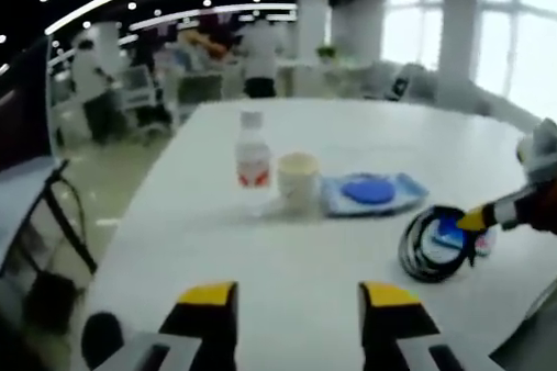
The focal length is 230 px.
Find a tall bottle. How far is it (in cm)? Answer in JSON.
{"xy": [254, 155], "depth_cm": 32.5}
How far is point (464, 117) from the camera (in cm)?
116.1
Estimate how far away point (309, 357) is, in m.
0.199
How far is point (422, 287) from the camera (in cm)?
26.8
